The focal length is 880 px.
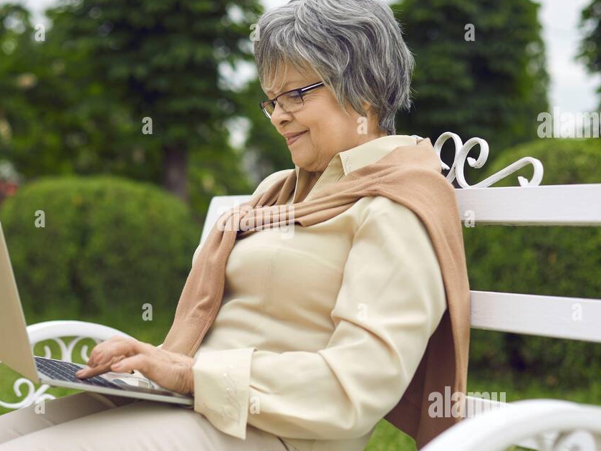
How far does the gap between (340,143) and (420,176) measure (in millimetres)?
284

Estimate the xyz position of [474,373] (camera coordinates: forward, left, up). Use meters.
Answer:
(6.62, -1.30, -1.10)

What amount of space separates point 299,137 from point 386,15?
0.35m

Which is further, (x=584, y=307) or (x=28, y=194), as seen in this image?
(x=28, y=194)

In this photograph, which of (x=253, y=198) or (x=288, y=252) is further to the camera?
(x=253, y=198)

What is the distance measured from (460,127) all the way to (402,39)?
11.8m

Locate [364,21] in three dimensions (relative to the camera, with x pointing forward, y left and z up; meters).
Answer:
(2.04, -0.15, 0.47)

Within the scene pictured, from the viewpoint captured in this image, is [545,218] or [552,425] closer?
[552,425]

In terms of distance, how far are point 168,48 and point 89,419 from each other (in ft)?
31.6

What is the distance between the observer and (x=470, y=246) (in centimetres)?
647

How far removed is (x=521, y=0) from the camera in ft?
46.9

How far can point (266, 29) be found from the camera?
2.10 meters

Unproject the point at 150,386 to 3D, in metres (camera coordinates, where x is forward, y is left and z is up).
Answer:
(2.07, 0.36, -0.38)

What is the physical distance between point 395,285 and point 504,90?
13.1m

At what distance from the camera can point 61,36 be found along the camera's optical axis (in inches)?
460

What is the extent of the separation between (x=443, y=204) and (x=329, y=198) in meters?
0.25

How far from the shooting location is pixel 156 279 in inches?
374

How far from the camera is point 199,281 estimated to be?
2.14m

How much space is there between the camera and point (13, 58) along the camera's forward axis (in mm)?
12637

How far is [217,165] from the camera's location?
62.6 ft

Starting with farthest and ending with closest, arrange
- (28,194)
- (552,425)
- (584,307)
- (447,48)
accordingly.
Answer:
(447,48), (28,194), (584,307), (552,425)

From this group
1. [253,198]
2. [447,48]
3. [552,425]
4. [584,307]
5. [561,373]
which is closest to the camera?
[552,425]

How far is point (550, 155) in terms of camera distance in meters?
6.37
